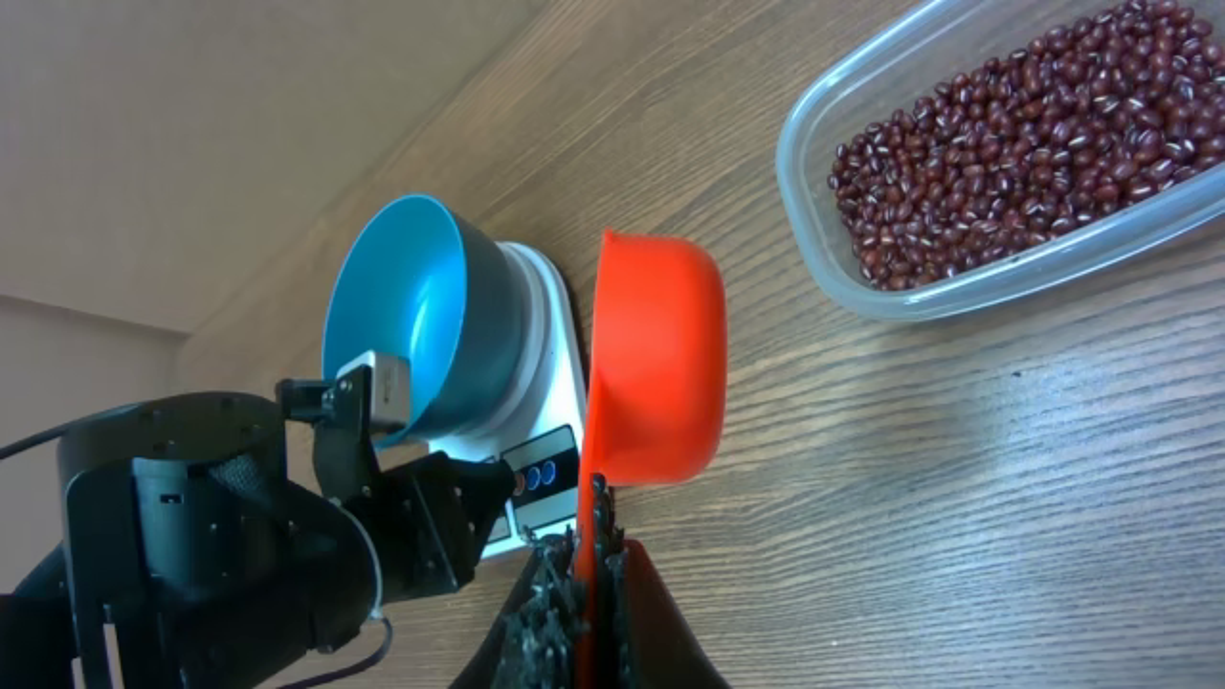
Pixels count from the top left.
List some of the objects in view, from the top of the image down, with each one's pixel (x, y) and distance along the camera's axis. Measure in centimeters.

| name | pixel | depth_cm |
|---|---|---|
| clear plastic container | [936, 41] | 24.8 |
| blue bowl | [422, 286] | 46.9 |
| white kitchen scale | [536, 427] | 40.4 |

